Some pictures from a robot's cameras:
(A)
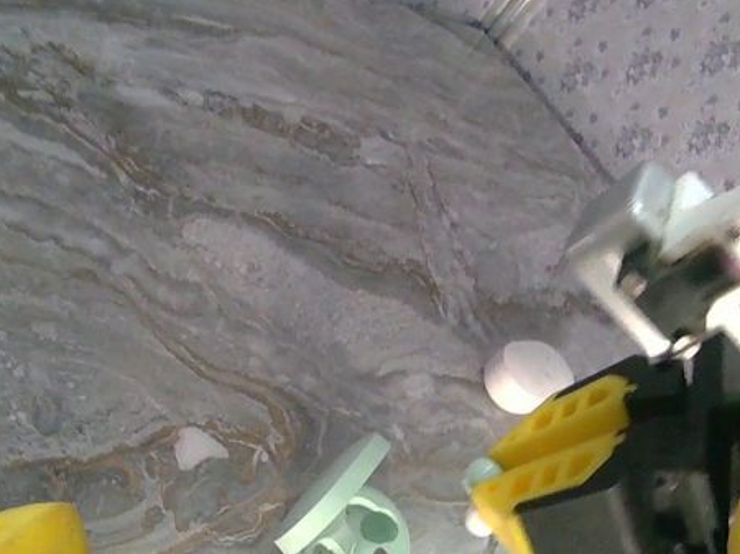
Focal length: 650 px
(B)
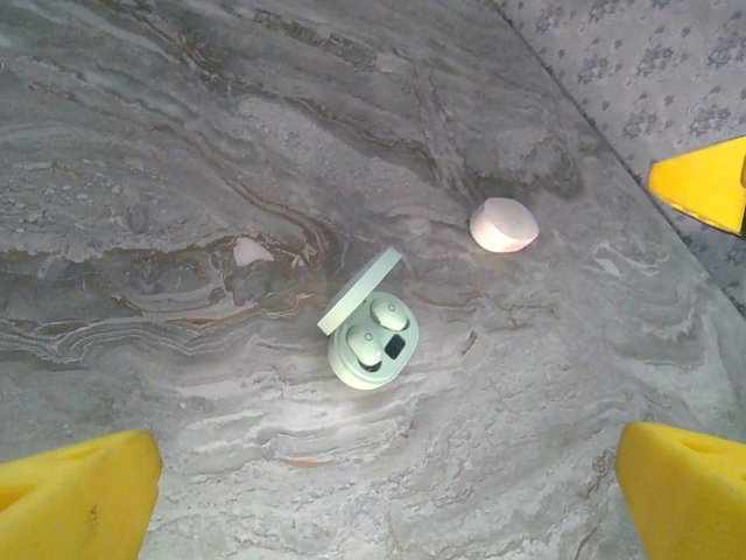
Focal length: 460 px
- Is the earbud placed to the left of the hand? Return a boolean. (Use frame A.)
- false
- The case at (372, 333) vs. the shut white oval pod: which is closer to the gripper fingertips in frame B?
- the case
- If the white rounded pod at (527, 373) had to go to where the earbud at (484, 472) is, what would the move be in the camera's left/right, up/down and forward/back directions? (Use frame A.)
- left by 4.5 cm; down by 1.7 cm; back by 14.3 cm
